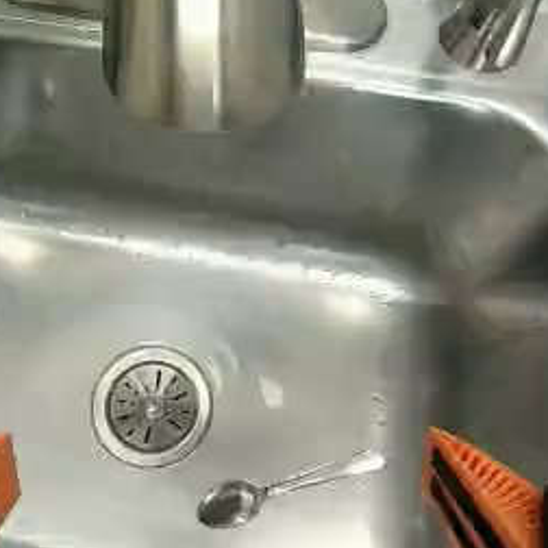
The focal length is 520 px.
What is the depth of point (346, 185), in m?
0.43
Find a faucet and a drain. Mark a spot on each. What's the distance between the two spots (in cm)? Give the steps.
Faucet: pixel (203, 5), depth: about 11.5 cm
Drain: pixel (148, 392), depth: about 49.5 cm
Gap in the image plane: about 14.9 cm
Depth gap = 49.5 - 11.5 = 38.0 cm
Distance = sqrt(gap in the image plane^2 + depth gap^2) = sqrt(14.9^2 + 38.0^2) = 40.8 cm
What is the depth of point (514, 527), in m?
0.13
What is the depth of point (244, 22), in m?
0.12
